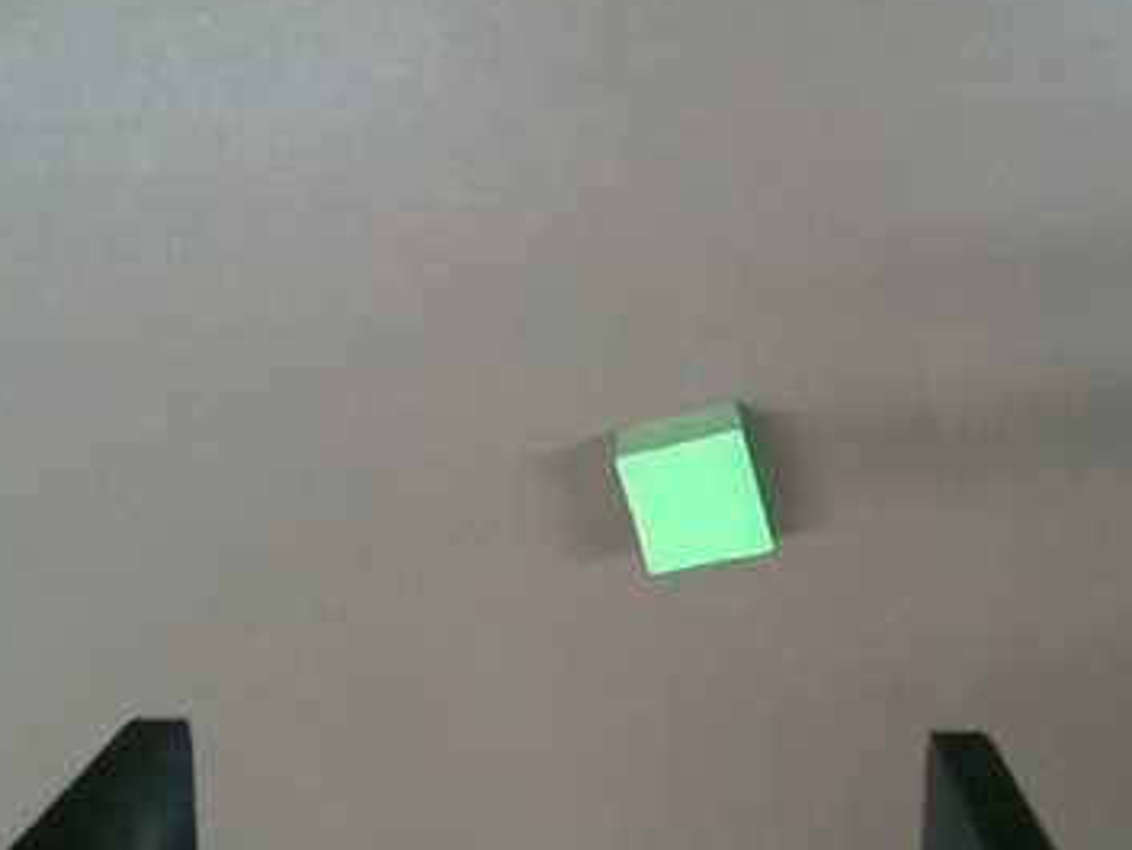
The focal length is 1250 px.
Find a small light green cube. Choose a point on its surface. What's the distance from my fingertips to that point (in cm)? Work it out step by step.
Where the fingertips would meet: pixel (560, 798), depth ≈ 16.4 cm
Small light green cube: pixel (687, 482), depth ≈ 57.2 cm
Forward = object depth - fingertip depth = 57.2 - 16.4 = 40.8 cm
Right of the fingertips ≈ 3.3 cm
Down from the fingertips ≈ 0.9 cm
Distance = √(forward² + right² + down²) = √(40.8² + 3.3² + 0.9²) = 40.9 cm
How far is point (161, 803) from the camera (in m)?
0.143
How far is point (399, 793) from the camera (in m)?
0.664
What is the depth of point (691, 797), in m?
0.665
